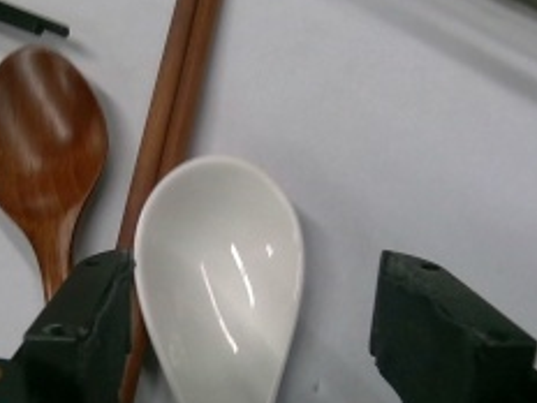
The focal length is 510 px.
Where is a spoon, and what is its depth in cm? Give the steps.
Position in the image: (218, 235)
Edges: (153, 340), (290, 340)
Size in pixels = 290 − 153 = 137 px
Real size ≈ 3.4 cm
Distance from the camera = focal length × real size / size in pixels = 510 × 3.4 / 137 = 12.7 cm
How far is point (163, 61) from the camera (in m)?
0.174
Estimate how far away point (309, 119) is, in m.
0.160
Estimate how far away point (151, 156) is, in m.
0.154
